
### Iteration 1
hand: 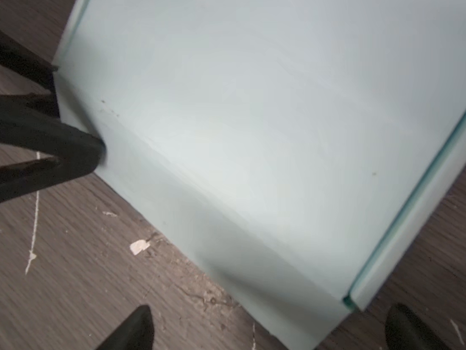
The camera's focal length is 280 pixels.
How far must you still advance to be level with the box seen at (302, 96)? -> 0.033 m

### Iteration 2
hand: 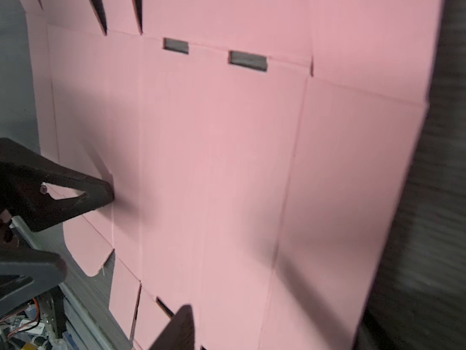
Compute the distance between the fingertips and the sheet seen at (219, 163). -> 0.058 m

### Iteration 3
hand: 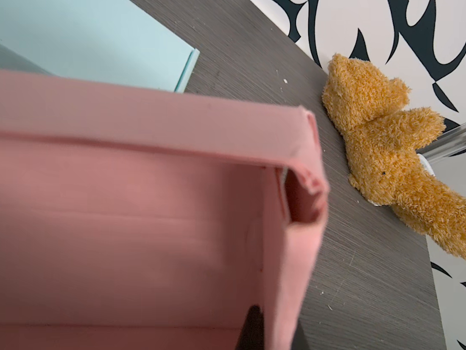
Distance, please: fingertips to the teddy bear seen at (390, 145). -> 0.337 m
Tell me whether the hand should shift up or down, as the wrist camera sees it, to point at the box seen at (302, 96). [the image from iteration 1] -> Up
